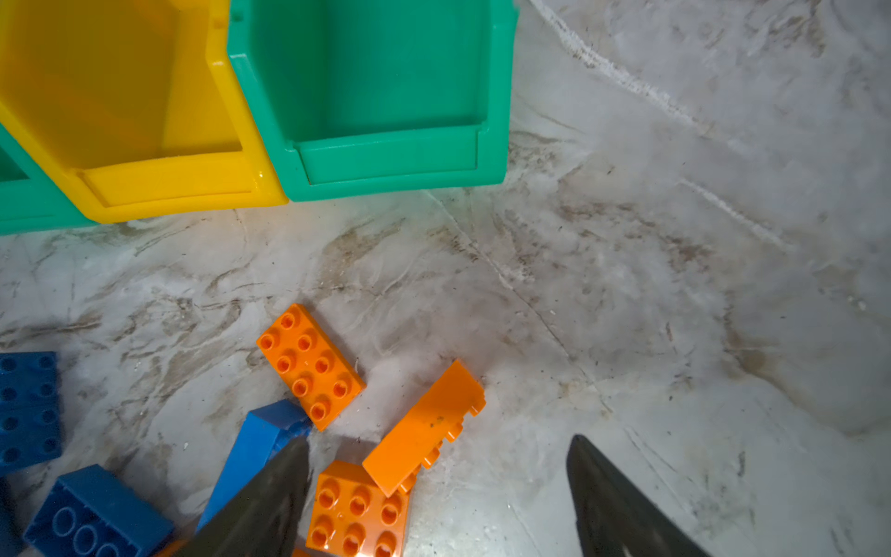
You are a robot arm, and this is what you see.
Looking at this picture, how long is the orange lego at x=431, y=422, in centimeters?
6.5 centimeters.
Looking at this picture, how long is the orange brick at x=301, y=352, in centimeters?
6.3 centimeters.
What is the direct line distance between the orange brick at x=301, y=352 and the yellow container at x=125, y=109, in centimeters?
18.7 centimeters.
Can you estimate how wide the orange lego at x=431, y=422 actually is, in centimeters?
2.1 centimeters.
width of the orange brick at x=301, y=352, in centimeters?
3.4 centimeters.
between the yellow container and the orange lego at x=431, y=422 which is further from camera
The yellow container.
